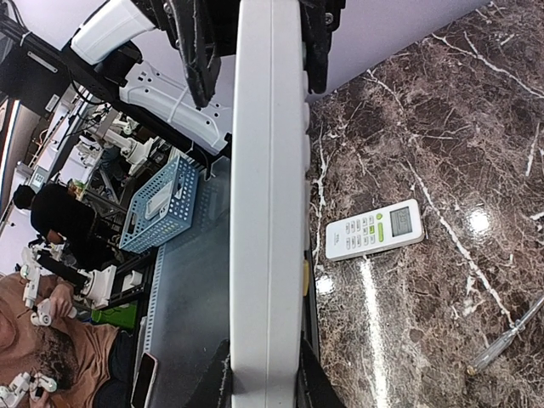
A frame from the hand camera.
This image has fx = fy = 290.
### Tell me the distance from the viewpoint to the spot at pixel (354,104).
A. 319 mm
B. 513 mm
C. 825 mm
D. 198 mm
B

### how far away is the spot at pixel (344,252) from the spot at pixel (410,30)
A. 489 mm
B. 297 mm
A

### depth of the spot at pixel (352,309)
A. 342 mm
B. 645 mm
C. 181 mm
A

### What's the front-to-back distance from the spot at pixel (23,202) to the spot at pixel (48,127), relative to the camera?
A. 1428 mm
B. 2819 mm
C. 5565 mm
A

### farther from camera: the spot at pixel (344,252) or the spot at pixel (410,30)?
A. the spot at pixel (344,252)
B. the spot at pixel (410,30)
B

